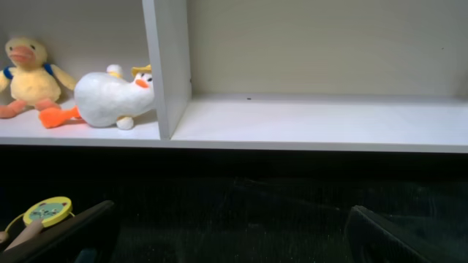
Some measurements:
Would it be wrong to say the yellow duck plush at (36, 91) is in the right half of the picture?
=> yes
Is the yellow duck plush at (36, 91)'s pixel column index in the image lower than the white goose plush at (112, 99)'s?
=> yes
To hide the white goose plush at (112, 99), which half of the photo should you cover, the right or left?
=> left
